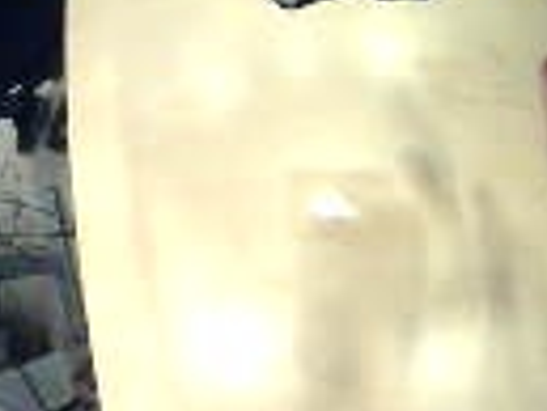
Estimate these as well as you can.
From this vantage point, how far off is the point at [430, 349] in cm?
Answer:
roughly 19.1 cm
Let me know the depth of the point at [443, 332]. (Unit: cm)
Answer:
roughly 19.2 cm
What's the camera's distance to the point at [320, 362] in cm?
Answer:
roughly 19.9 cm
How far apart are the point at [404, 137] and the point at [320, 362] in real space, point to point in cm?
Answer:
roughly 15.7 cm
